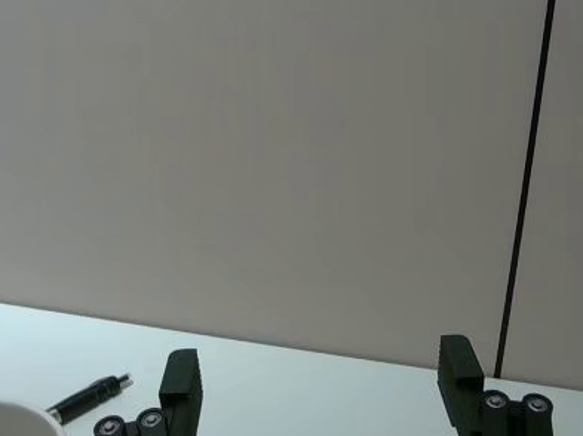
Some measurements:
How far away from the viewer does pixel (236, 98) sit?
40 centimeters
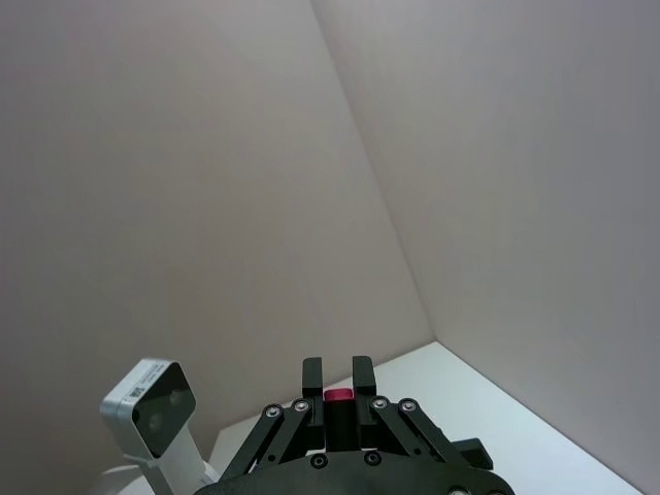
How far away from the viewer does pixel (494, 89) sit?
36 centimeters
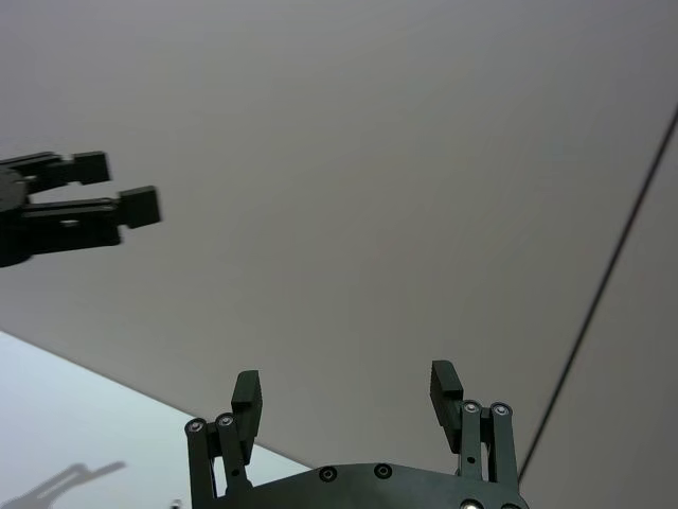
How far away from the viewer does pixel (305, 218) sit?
40 centimeters
